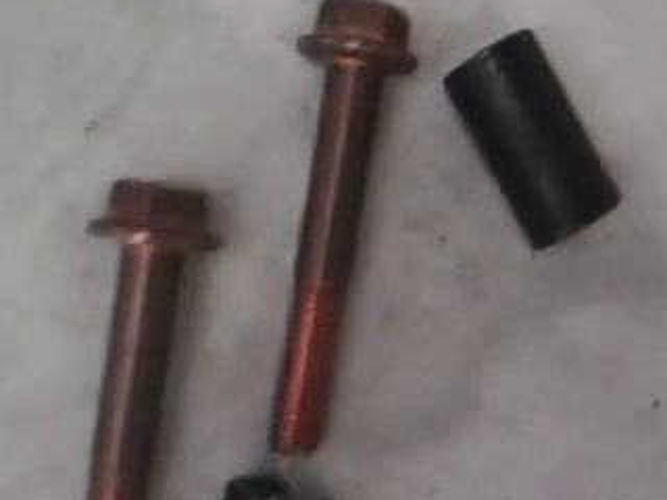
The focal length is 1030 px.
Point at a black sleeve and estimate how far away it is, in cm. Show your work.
Position in the image: (530, 136)
Edge pixels: (486, 164), (576, 116)
Size in pixels = sqrt((576 - 486)**2 + (164 - 116)**2) = 102 px
True size ~ 1.7 cm
Distance = focal length * true size / size in pixels = 1030 * 1.7 / 102 = 17.2 cm
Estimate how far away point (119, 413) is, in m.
0.161
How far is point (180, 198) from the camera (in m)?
0.163
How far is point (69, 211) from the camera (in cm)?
16.2
